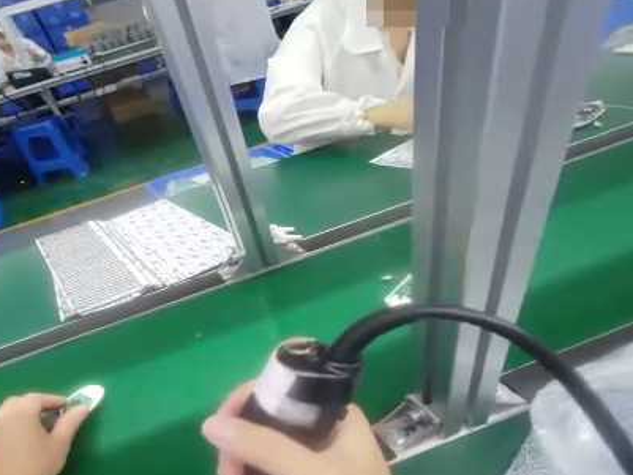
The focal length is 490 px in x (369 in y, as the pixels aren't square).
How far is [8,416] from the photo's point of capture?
35.0 cm

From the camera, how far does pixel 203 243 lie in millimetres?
726

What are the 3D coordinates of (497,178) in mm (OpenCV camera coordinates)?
(67, -28, 221)

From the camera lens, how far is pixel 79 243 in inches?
30.85

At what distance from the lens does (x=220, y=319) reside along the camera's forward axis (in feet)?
1.878

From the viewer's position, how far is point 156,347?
0.528 meters

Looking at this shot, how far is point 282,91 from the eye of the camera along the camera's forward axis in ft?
3.114

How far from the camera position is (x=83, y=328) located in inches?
22.29

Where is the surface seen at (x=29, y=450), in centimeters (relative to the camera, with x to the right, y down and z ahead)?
(-22.9, 22.5, 32.3)

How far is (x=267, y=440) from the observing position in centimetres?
18.6

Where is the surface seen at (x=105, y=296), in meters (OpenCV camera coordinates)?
(-0.282, 0.099, 0.613)

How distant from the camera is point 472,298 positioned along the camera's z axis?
0.262 metres
